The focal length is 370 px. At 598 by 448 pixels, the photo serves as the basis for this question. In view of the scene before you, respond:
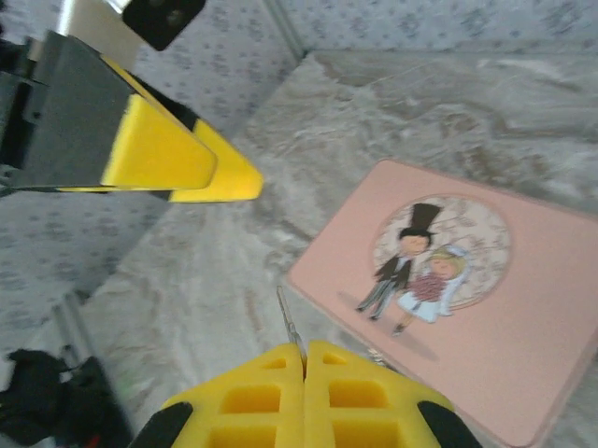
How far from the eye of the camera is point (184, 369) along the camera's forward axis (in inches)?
18.93

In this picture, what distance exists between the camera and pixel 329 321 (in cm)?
42.2

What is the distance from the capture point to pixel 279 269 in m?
0.50

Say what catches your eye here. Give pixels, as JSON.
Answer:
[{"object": "key", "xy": [288, 322]}]

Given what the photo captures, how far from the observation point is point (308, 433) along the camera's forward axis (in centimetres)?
5.6

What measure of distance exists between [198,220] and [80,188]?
20.74 inches

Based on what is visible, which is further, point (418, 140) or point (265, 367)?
point (418, 140)

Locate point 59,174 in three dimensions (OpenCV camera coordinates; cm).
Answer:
(-8.9, -1.9, 13.3)

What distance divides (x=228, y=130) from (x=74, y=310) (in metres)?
0.49

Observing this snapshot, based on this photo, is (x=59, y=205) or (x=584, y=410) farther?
(x=59, y=205)

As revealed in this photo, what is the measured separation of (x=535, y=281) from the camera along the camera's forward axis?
26.4 centimetres

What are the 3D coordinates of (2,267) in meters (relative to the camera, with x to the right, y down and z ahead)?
(-0.529, 0.076, 0.641)

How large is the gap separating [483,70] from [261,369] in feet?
1.95

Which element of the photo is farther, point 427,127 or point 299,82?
point 299,82

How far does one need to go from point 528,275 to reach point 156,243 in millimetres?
600

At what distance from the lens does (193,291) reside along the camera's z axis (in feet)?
1.83

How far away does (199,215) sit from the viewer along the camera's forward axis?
665mm

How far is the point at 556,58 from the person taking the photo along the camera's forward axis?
482 millimetres
